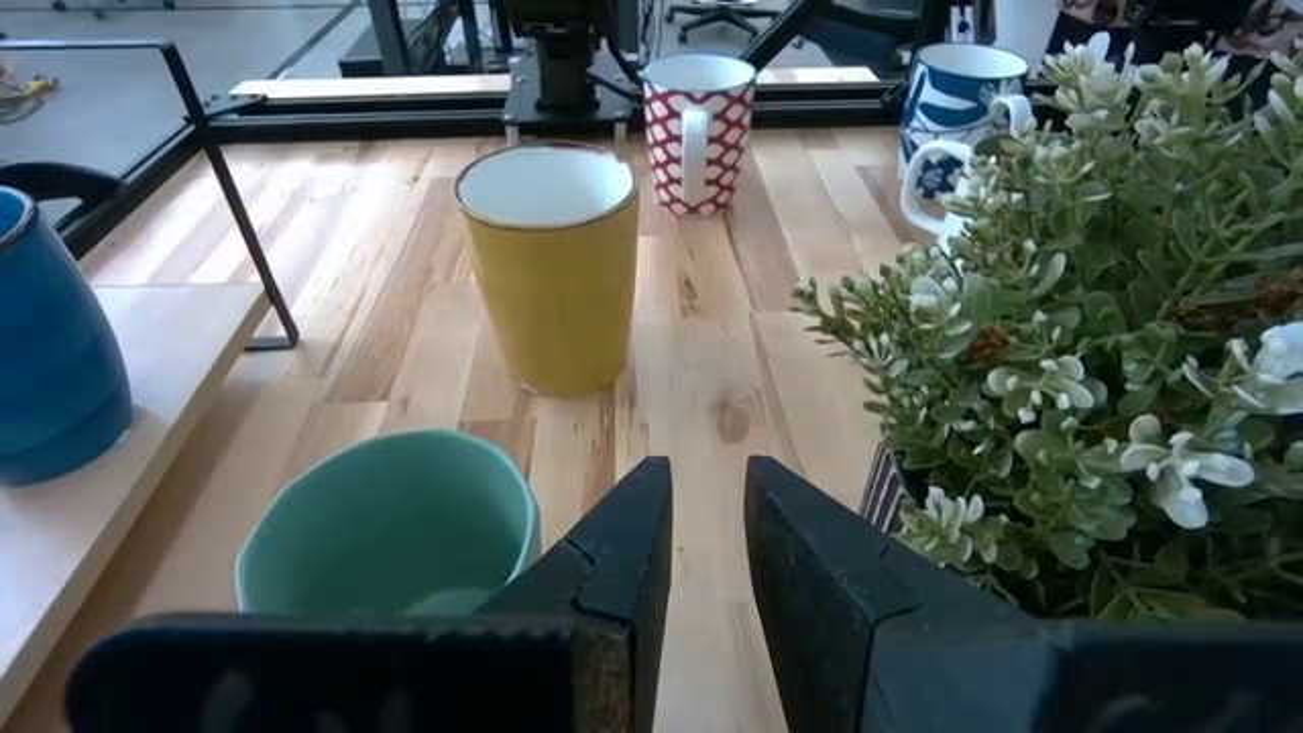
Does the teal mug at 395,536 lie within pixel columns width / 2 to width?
No
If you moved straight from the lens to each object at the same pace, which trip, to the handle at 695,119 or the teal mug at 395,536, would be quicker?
The teal mug
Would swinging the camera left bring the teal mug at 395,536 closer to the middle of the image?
Yes
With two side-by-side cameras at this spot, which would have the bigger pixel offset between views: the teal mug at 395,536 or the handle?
The teal mug
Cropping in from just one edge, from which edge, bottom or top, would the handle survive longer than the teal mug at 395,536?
Bottom
